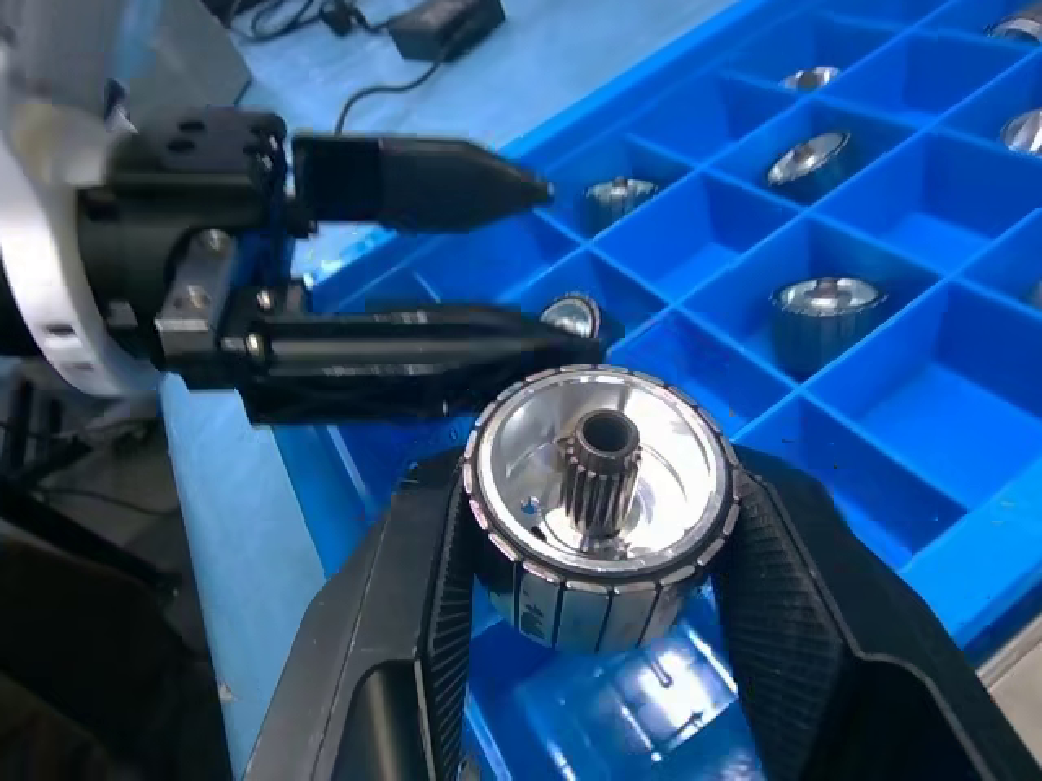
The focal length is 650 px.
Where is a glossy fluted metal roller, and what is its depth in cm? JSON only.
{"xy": [598, 472], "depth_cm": 7.8}
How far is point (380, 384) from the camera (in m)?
0.125
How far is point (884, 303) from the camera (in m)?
0.190
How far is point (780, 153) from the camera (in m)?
0.242
